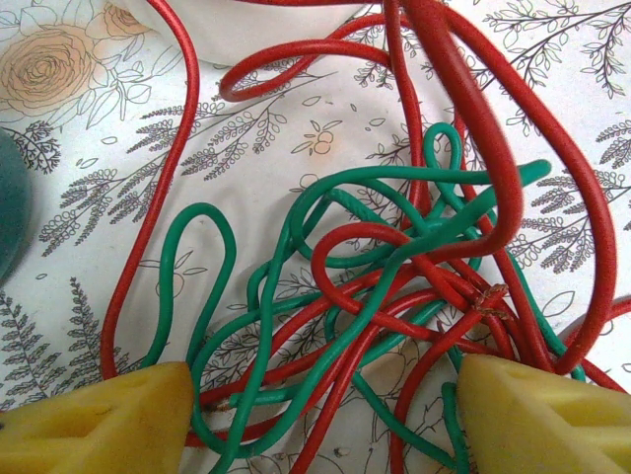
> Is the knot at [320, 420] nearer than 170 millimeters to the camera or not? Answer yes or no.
Yes
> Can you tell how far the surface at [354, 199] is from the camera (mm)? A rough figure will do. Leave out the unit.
105
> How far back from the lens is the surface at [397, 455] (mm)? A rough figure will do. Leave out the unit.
93
